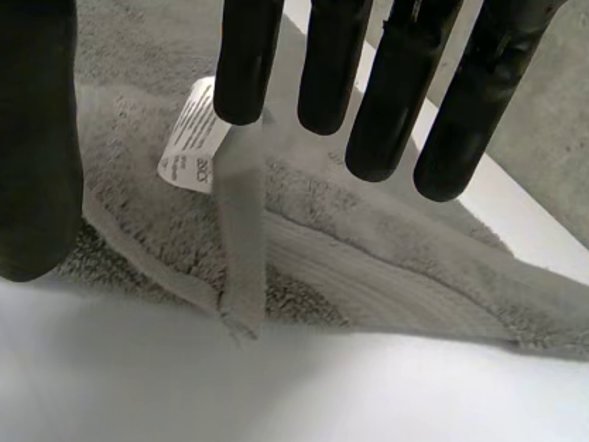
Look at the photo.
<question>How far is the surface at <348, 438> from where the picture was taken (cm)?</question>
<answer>Close to 27.4 centimeters.</answer>
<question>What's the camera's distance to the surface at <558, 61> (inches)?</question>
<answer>Estimated at 22.0 inches.</answer>
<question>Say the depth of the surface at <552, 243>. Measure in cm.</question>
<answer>The surface at <552, 243> sits about 52.6 centimeters away.</answer>
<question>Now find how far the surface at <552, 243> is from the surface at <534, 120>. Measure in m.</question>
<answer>Somewhere around 0.132 meters.</answer>
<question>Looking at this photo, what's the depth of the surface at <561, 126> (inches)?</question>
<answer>Looks like 22.1 inches.</answer>
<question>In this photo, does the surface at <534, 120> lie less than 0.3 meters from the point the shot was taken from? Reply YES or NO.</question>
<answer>NO</answer>
